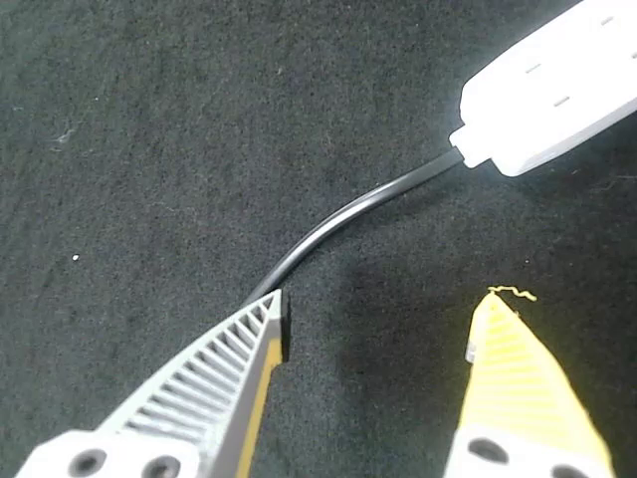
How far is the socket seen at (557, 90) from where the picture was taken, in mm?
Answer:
Maybe 116 mm.
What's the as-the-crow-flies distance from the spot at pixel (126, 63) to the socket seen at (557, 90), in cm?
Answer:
I get 15.4 cm.
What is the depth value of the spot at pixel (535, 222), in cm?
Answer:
Estimated at 13.2 cm.
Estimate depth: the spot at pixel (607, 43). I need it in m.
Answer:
I'd estimate 0.113 m.
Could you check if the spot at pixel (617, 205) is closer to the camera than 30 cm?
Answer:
yes
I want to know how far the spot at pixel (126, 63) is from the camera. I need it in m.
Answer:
Around 0.181 m.
